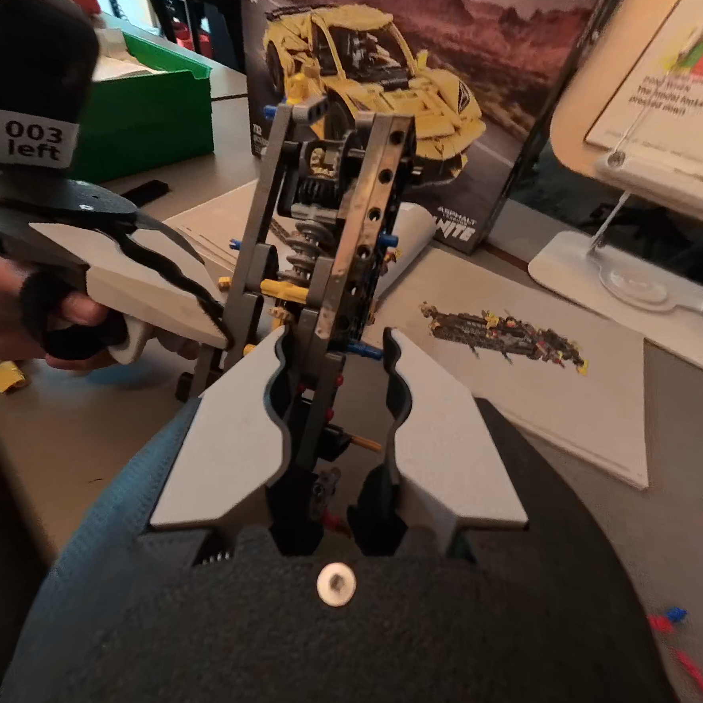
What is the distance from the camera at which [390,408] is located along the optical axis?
112 millimetres

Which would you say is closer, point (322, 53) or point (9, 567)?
point (9, 567)

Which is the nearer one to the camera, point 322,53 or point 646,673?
point 646,673

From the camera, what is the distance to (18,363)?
0.239 m

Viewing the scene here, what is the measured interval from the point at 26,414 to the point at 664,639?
42.3cm

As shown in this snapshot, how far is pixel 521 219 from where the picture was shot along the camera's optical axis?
0.500 m

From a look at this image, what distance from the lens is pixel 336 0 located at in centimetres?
34.5

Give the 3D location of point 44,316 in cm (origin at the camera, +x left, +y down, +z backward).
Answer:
(15.6, -1.7, -15.9)

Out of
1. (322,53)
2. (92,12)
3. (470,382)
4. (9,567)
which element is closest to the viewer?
(9,567)

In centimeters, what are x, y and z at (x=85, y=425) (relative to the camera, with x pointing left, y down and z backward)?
(18.5, 5.2, -21.5)

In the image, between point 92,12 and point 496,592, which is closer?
point 496,592

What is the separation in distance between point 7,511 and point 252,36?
0.546m

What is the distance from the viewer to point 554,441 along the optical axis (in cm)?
25.3

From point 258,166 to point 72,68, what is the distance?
372 millimetres

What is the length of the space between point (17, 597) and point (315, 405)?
0.171m

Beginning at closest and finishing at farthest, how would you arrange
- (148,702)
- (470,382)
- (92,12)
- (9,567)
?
(148,702) → (9,567) → (470,382) → (92,12)

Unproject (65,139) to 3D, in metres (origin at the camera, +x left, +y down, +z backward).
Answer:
(0.161, -0.119, -0.181)

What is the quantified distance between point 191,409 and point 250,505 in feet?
0.120

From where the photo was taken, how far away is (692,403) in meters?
0.300

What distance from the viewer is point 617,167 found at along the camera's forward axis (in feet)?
0.942

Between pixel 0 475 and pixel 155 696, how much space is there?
0.792 feet

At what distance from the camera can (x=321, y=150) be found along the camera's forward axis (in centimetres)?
14.6

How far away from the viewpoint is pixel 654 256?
1.759 metres
